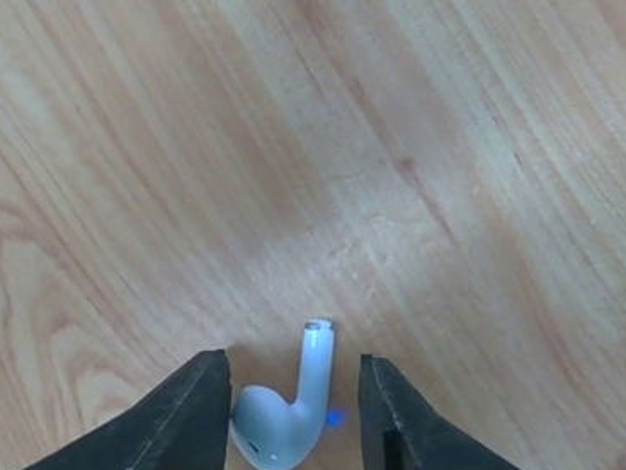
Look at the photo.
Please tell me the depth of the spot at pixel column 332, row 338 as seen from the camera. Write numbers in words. Fifteen centimetres
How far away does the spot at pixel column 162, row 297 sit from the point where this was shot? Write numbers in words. Sixteen centimetres
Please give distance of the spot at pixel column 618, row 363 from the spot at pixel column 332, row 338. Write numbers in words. Six centimetres
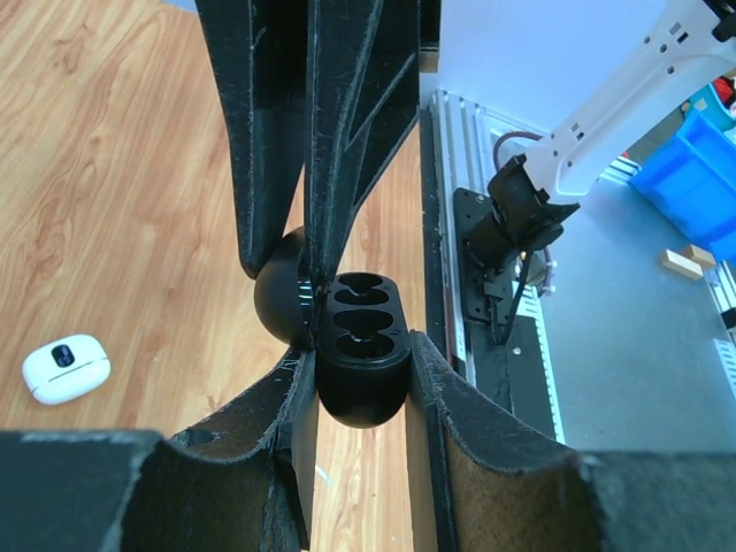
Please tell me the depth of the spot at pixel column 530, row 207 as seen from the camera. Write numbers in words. Fifty-one centimetres
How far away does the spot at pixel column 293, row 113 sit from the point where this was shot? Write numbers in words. Fifteen centimetres
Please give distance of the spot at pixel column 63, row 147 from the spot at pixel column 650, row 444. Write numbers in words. Seventy-one centimetres
